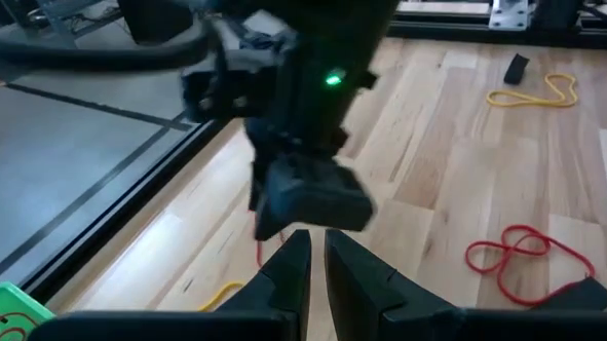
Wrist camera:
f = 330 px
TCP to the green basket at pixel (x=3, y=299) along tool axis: 3.6 in
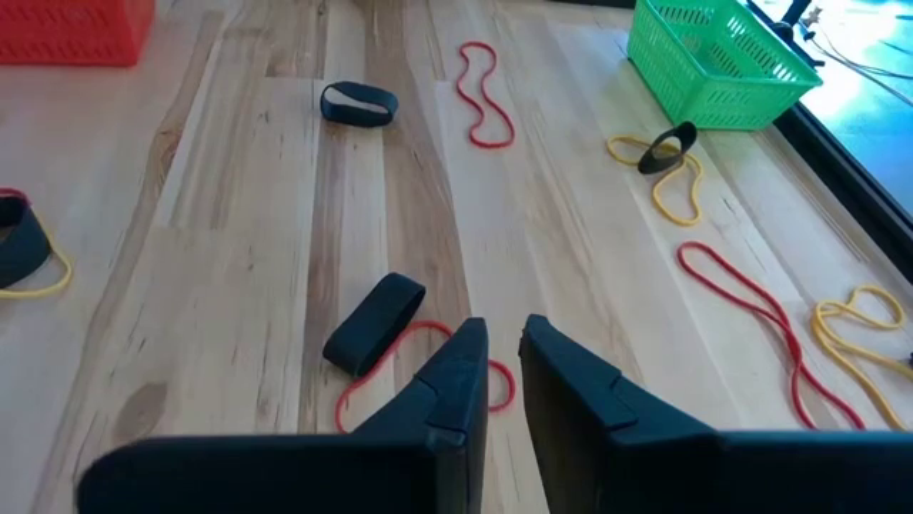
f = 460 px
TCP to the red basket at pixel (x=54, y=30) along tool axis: 9.7 in
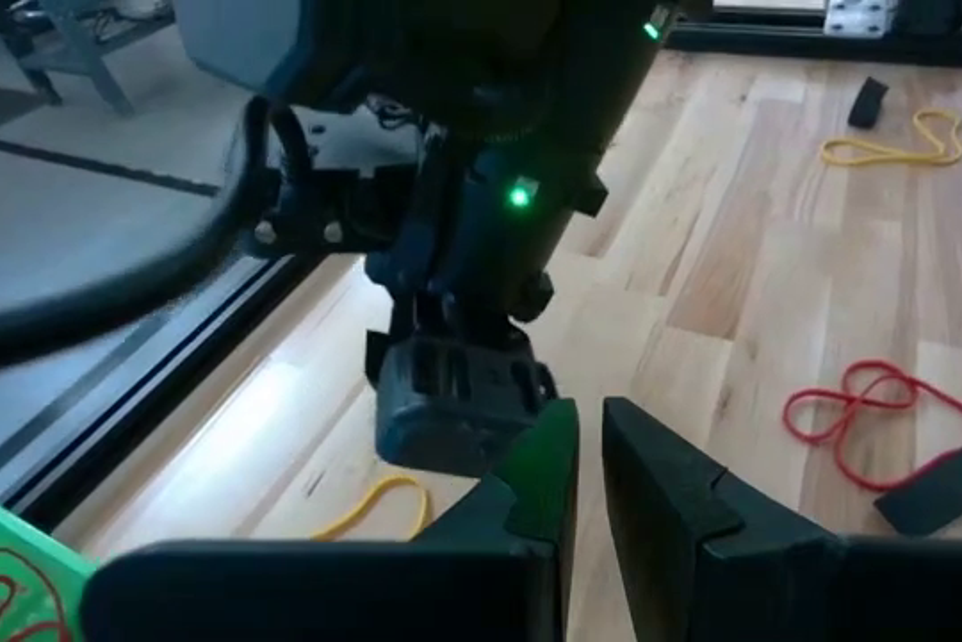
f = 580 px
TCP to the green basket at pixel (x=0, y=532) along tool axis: 3.0 in
